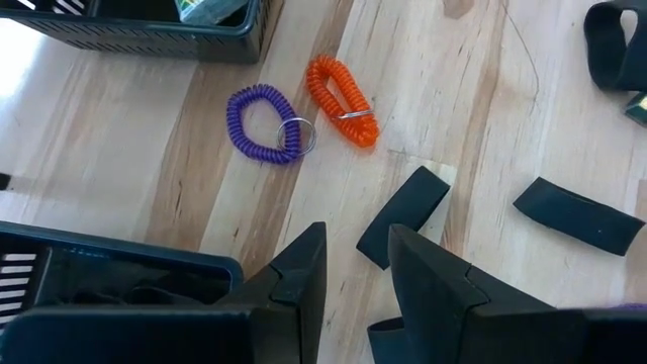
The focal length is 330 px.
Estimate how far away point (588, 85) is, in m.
0.188
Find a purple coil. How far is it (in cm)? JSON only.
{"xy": [257, 92], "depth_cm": 20.2}
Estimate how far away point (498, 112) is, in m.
0.190
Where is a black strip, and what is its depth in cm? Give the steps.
Position in the image: (571, 213)
Endpoints: (570, 235), (585, 198)
Size in the image = √((585 − 570)² + (235 − 198)²) = 40 px
Real size ≈ 1.9 cm
Distance = focal length × real size / size in the image = 330 × 1.9 / 40 = 15.7 cm
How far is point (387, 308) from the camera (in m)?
0.177
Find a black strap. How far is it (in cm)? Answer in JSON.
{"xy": [617, 59], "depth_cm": 17.6}
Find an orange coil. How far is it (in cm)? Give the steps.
Position in the image: (358, 127)
Endpoints: (325, 113), (361, 92)
Size in the image = √((361 − 325)² + (113 − 92)²) = 42 px
Real size ≈ 2.4 cm
Distance = focal length × real size / size in the image = 330 × 2.4 / 42 = 18.9 cm
